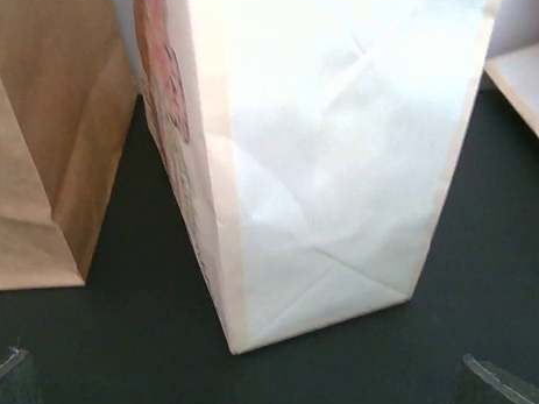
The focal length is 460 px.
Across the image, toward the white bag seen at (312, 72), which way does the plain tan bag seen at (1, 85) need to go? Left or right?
Right.

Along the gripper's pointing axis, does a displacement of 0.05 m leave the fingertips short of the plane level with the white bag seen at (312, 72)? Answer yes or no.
Yes.

